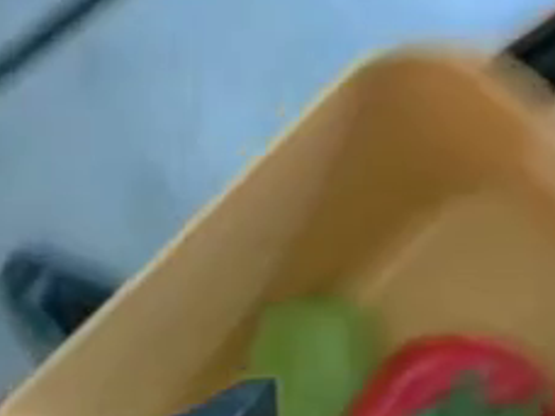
**Along the viewing direction, how far away is the spot at pixel column 66, row 388? In centimeters, please.**
26cm

**ok so the spot at pixel column 118, row 161 and the spot at pixel column 49, row 319, which one is further away from the camera in this shot**
the spot at pixel column 118, row 161

**What's the z-distance of the spot at pixel column 371, row 161 from the camera? In centimeters, please.**
26cm

**Give the depth of the spot at pixel column 169, row 20 relative to the camera. In centimeters, please.**
164cm

**How long would a straight line from the spot at pixel column 49, row 319 to the spot at pixel column 66, row 388 be? In centimeters, please.**
7cm

**Say the depth of the spot at pixel column 122, row 251. In centimeters, please.**
148cm

**Looking at this photo, what's the depth of the spot at pixel column 305, row 35? In centimeters, please.**
147cm

